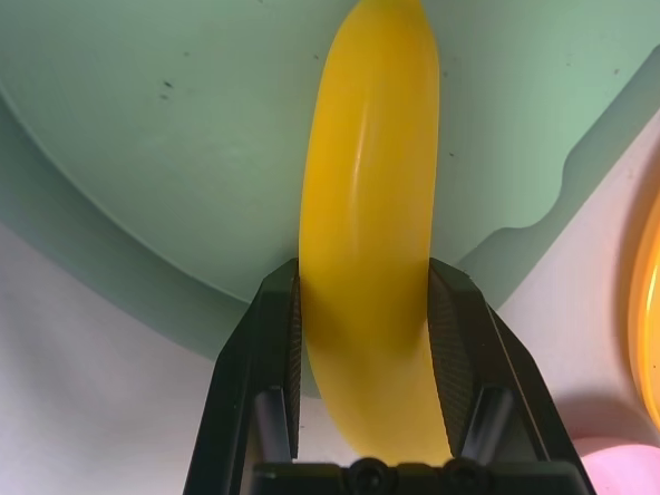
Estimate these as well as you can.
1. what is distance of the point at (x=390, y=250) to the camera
114 millimeters
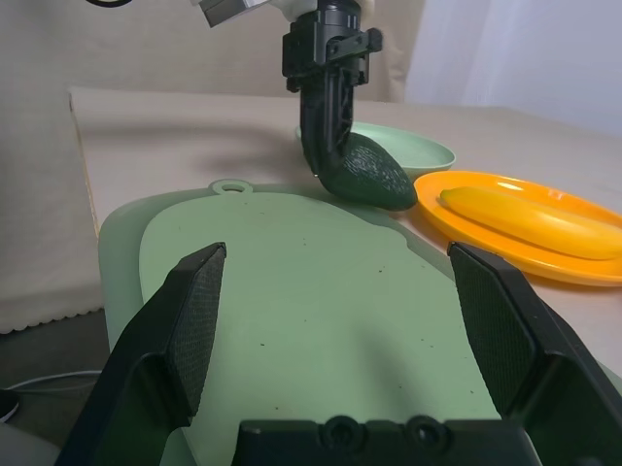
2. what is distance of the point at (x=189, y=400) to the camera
85 millimeters
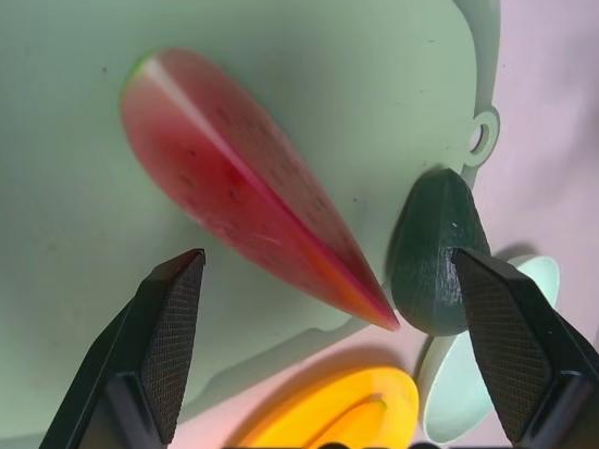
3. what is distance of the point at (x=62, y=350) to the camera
155 millimeters
